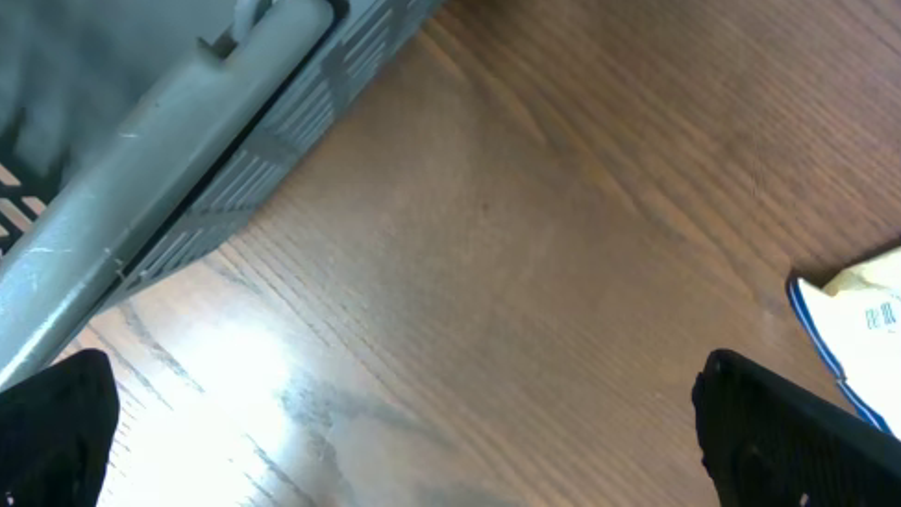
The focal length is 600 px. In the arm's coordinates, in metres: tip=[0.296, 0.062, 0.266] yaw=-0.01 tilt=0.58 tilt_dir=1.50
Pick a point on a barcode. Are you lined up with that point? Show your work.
Barcode: pixel (879, 315)
Going straight down, the gripper lands at: (377, 287)
Offset right in the image: about 0.286 m
Offset up in the image: about -0.011 m
Image right, in the arm's axes = (cos(yaw), sin(yaw)) = (cos(-0.01), sin(-0.01)) = (1.000, -0.010)
Image up, in the arm's axes = (-sin(yaw), cos(yaw)) = (0.010, 1.000)
Move = offset right * image right + offset up * image up = 0.286 * (1.000, -0.010) + (-0.011) * (0.010, 1.000) = (0.286, -0.014) m
New position = tip + move = (0.296, 0.062) + (0.286, -0.014) = (0.582, 0.048) m
Length of the move = sqrt(0.286^2 + (-0.014)^2) = 0.286 m
Lined up (within 0.02 m)? 0.286 >= 0.02, so no
